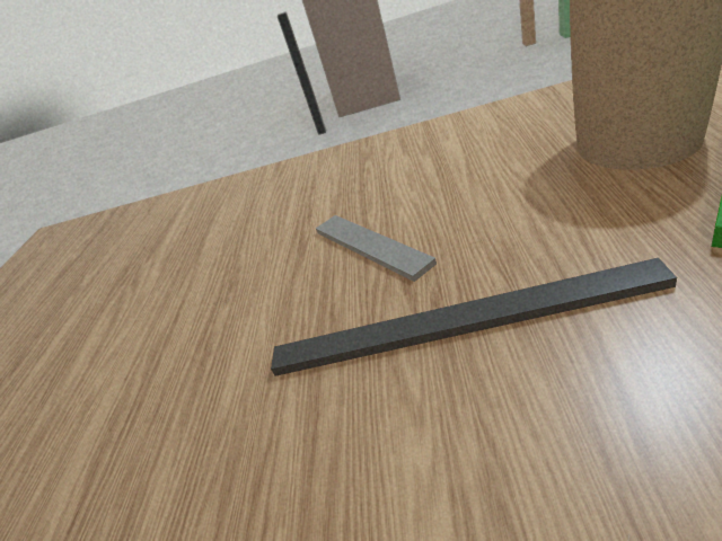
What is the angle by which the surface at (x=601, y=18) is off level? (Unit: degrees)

90°.

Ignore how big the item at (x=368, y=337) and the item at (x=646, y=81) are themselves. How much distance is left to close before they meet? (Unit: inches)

4.4 inches.

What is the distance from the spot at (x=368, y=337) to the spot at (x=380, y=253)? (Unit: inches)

3.4 inches.

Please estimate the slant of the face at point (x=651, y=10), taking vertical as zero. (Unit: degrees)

0°.

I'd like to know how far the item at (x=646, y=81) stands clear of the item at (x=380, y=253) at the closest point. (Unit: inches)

6.2 inches.

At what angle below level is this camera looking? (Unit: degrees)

36°.

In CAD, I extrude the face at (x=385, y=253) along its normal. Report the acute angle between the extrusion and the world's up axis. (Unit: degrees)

0°.

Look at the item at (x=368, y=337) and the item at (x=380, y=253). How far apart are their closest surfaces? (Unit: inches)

1.5 inches.

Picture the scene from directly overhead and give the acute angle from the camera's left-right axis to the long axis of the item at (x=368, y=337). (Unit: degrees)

2°.

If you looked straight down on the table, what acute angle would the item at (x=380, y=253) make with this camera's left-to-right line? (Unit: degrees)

51°.

